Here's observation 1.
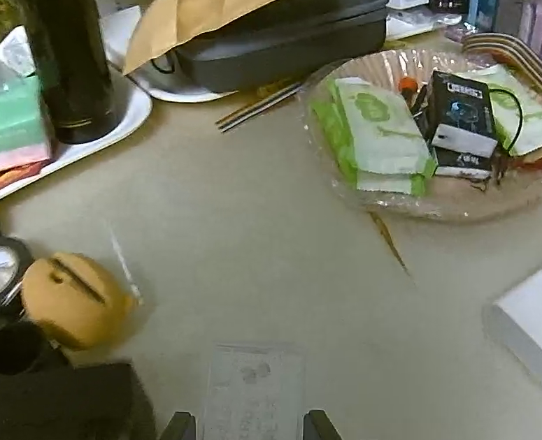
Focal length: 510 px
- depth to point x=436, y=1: 61.4 cm
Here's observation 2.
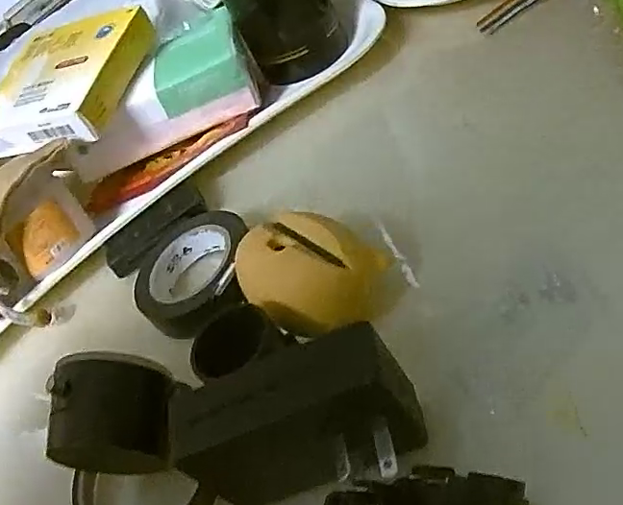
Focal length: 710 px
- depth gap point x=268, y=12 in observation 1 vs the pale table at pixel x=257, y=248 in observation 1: 9.2 cm
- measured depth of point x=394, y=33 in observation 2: 49.4 cm
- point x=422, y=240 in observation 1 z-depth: 35.6 cm
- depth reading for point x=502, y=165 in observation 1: 39.0 cm
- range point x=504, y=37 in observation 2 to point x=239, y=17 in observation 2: 17.4 cm
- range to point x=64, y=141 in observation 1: 45.3 cm
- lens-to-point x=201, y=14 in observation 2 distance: 49.4 cm
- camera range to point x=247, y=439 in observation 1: 25.7 cm
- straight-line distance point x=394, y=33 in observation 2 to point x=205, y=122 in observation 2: 14.5 cm
